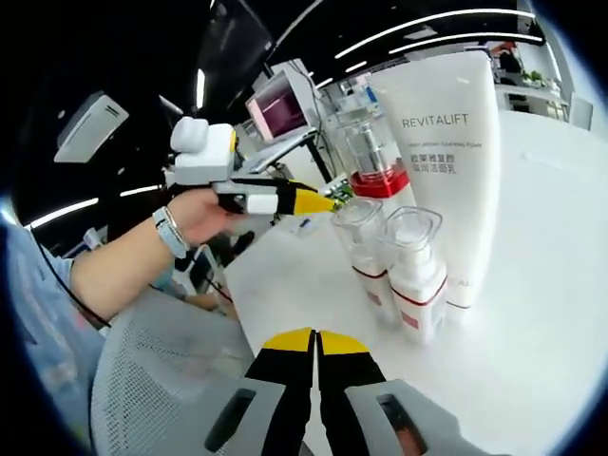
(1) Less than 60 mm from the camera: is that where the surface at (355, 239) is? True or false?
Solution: false
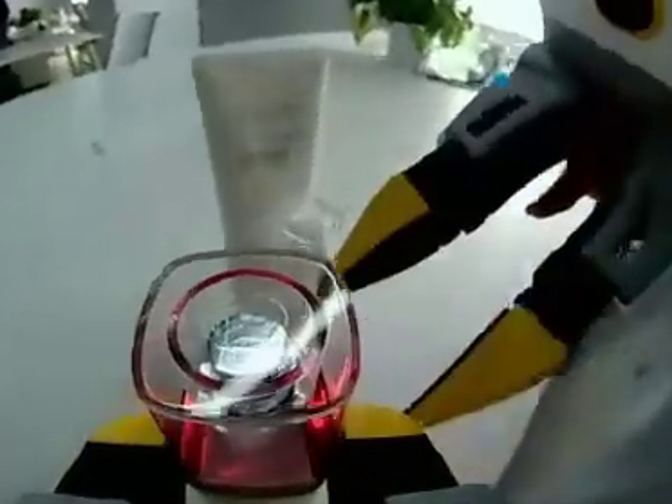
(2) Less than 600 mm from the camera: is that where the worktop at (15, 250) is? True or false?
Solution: true
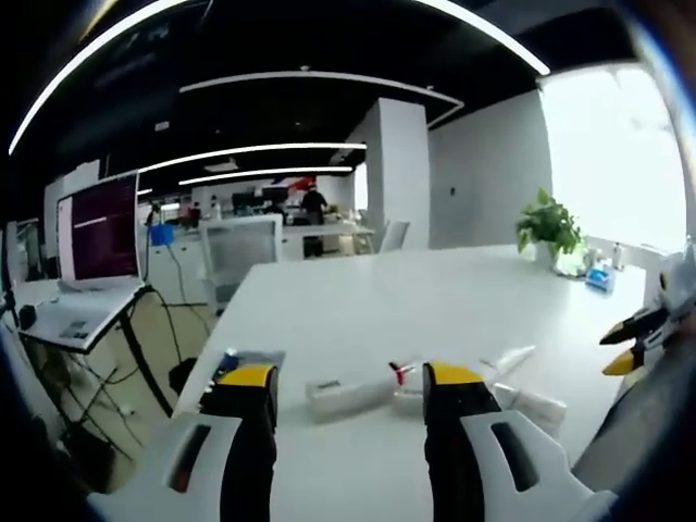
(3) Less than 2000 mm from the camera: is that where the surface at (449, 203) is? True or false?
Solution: false
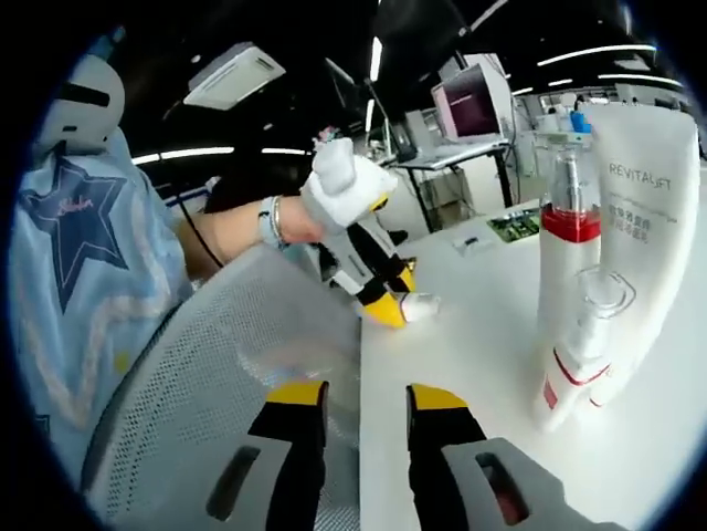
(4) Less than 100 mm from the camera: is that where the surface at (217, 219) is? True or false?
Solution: false
